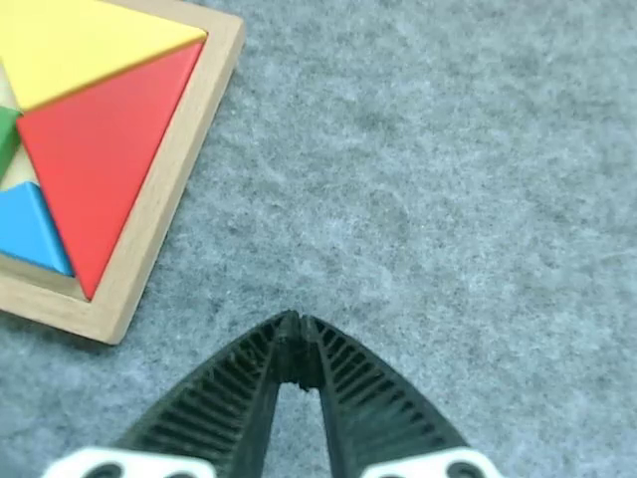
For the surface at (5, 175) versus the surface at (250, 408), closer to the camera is the surface at (250, 408).
